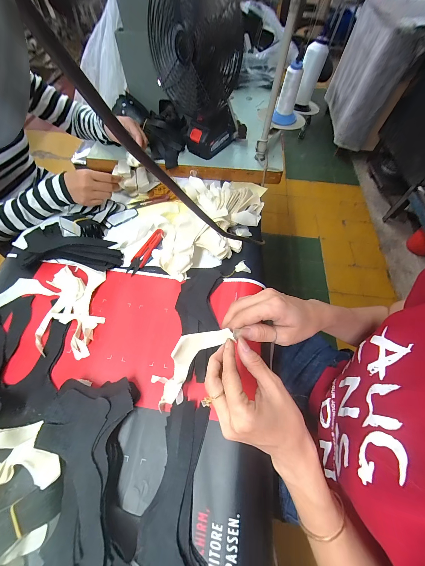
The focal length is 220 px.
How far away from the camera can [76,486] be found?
26.3cm

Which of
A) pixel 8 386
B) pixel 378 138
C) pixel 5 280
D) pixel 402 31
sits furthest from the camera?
pixel 378 138

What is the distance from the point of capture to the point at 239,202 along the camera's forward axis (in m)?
0.488

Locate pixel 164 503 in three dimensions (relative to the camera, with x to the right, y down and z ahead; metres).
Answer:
(-0.059, 0.268, 0.264)

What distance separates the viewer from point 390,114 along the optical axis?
142.8cm

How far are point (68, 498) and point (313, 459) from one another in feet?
0.950

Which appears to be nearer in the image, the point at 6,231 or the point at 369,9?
the point at 6,231

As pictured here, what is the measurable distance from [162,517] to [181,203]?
0.538 meters

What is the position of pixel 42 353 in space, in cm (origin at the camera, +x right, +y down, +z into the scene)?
(-27.7, 11.5, 35.2)

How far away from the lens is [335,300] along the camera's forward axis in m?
1.213

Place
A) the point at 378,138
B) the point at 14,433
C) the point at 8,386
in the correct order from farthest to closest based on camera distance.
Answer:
the point at 378,138
the point at 8,386
the point at 14,433

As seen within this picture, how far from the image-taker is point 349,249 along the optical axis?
1376 millimetres

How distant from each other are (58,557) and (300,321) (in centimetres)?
38.7

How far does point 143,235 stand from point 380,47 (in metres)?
1.804

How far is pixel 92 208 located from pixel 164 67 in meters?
0.332

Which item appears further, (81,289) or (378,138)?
(378,138)

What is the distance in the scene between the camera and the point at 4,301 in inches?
15.70

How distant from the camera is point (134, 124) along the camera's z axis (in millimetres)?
485

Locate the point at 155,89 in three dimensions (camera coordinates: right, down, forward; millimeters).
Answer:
(-153, -520, 582)

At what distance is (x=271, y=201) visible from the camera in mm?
1600

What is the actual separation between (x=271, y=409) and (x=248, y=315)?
3.73 inches

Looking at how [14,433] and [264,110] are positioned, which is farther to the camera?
[264,110]

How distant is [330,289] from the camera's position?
48.33 inches
